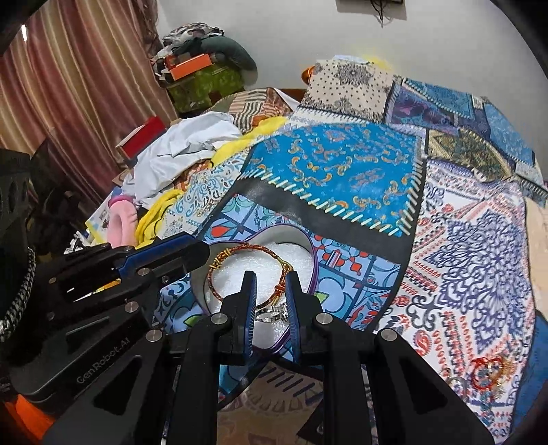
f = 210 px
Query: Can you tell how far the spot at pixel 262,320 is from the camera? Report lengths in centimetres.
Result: 13.6 cm, roughly.
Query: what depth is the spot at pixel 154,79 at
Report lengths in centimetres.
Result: Maybe 118.7 cm.
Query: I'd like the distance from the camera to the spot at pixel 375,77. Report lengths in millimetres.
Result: Close to 399 mm.
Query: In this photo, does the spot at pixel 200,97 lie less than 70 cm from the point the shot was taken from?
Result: No.
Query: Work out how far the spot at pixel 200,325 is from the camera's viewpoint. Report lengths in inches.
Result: It's about 2.8 in away.
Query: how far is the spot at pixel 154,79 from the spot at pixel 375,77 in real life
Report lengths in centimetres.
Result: About 160.2 cm.
